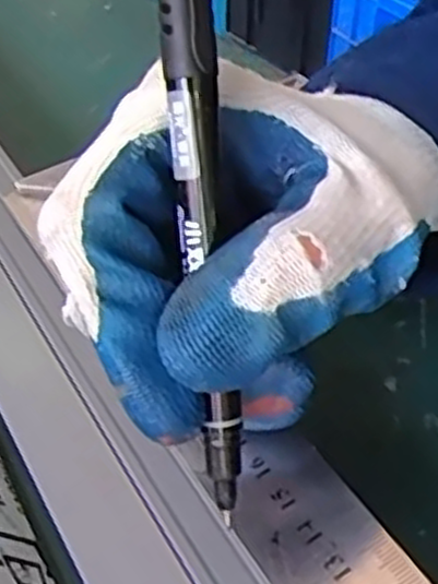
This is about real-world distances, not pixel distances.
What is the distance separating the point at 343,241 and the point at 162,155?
4.2cm

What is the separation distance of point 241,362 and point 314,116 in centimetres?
6.2

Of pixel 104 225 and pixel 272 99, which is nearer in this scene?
pixel 104 225

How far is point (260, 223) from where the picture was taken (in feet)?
0.56

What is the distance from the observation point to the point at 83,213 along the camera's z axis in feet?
0.55

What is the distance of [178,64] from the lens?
0.17 metres

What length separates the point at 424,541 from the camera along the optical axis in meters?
0.25

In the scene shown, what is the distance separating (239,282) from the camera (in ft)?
0.54

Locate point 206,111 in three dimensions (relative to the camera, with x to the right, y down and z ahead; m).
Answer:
(-0.002, -0.037, 0.169)

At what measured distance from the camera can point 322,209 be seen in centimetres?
17.3

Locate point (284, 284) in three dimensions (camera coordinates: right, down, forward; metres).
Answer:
(0.013, -0.002, 0.163)

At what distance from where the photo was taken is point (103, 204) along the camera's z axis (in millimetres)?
169

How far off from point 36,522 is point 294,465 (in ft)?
0.25

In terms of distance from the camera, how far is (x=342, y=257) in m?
0.17

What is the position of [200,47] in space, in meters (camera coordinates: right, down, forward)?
(-0.004, -0.049, 0.164)

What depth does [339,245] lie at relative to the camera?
16.9 cm

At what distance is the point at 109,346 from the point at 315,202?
5.1 centimetres

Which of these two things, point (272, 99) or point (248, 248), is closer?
point (248, 248)

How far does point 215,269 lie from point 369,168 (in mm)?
44

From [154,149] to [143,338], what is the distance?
0.130 feet
